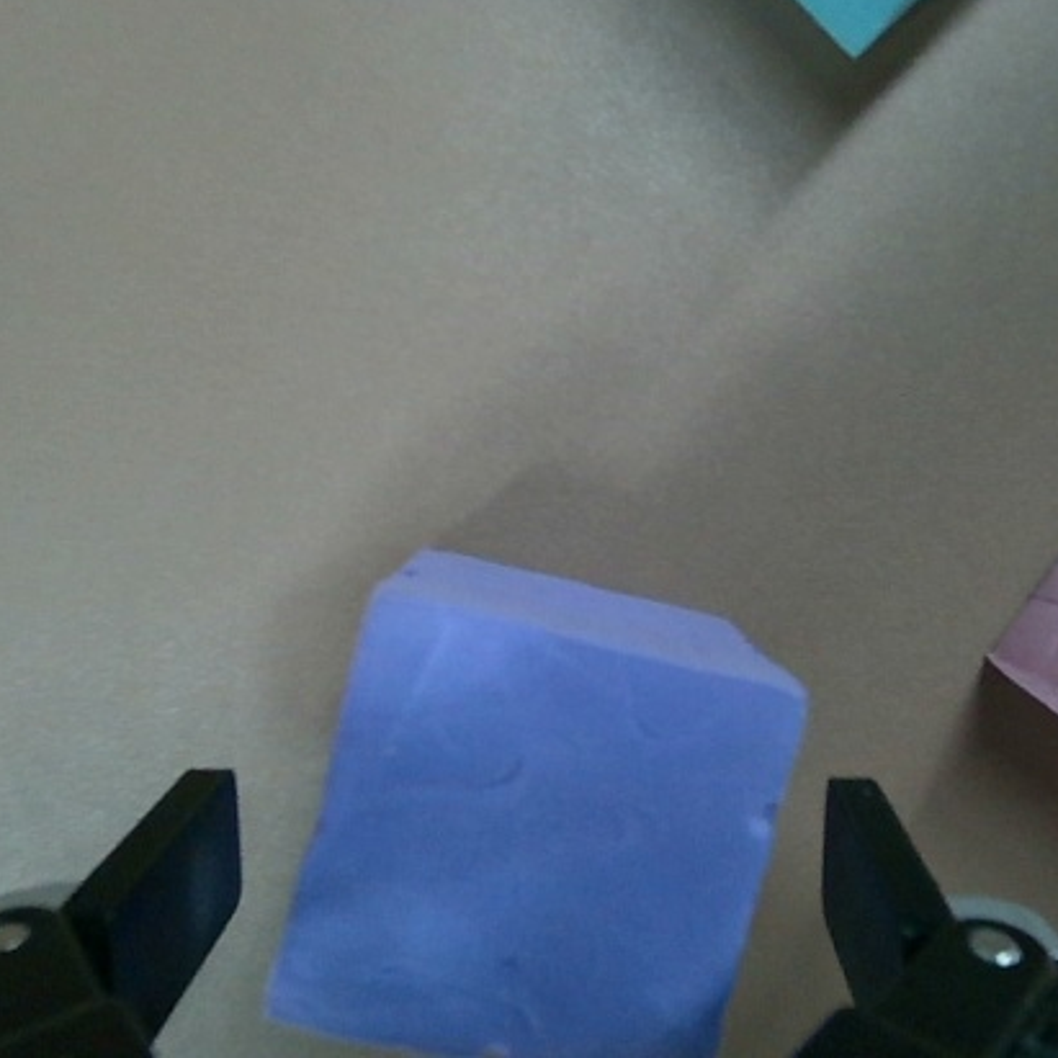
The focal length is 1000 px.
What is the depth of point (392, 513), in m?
0.188
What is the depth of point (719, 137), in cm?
19.3
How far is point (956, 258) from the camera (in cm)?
19.6
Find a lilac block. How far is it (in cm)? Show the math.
Position in the image: (531, 871)
Edge pixels: (330, 775), (758, 886)
Span in pixels = √((758 − 330)² + (886 − 775)²) = 442 px
Actual span ≈ 5.8 cm
Depth = focal length × actual span / span in pixels = 1000 × 5.8 / 442 = 13.1 cm
